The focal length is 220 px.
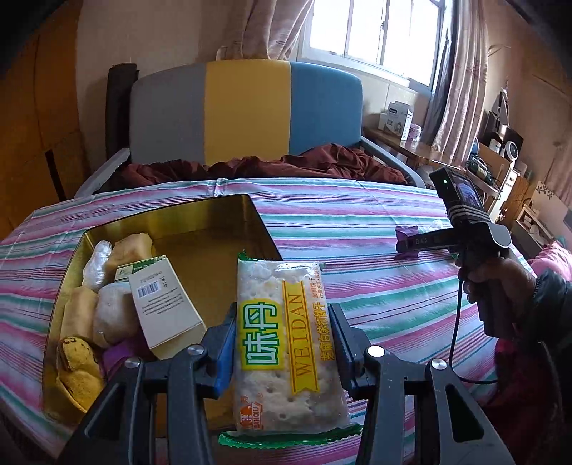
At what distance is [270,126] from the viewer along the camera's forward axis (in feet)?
2.804

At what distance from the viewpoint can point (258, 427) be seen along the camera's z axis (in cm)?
6.7

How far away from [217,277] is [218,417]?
168 millimetres

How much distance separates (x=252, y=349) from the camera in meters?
0.089

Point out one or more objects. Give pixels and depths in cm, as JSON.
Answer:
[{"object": "pale carton", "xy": [164, 304], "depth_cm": 16.6}, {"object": "cracker packet", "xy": [286, 343], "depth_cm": 9.2}, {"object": "sofa", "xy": [247, 114], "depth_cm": 80.8}, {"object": "gold-lined tin", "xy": [215, 229], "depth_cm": 33.0}, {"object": "dark red blanket", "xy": [322, 163], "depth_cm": 62.2}]

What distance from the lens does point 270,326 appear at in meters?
0.097

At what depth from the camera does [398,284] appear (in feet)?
0.947

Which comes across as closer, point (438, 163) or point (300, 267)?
point (300, 267)

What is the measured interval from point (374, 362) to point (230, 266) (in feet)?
0.777

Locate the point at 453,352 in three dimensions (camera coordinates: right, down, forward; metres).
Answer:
(0.221, 0.134, 0.199)

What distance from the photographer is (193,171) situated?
50.9 centimetres

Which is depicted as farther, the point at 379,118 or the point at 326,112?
the point at 379,118

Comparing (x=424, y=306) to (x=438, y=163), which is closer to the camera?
(x=424, y=306)

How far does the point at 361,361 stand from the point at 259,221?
221mm

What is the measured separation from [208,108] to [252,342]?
0.979 metres

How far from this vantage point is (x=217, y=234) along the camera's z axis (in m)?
0.323

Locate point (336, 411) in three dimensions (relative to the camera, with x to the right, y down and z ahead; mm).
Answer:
(23, 69, 74)

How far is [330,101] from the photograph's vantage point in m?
0.844
